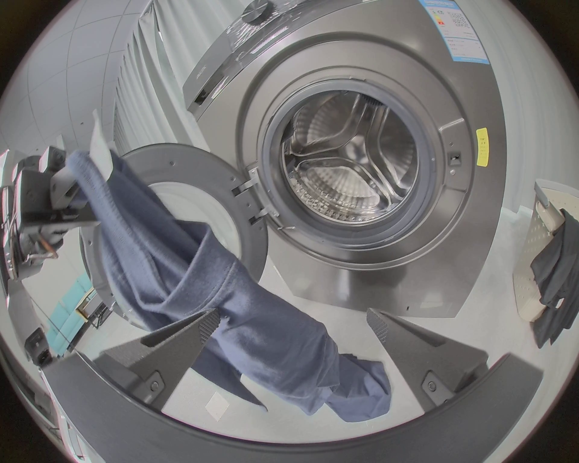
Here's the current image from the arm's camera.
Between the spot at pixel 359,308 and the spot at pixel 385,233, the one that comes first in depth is the spot at pixel 385,233.
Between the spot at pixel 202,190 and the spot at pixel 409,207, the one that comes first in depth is the spot at pixel 409,207.
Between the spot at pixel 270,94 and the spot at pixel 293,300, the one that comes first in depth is the spot at pixel 270,94.
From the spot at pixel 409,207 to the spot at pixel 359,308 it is 15 in.
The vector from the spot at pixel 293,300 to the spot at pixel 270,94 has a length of 27 in.
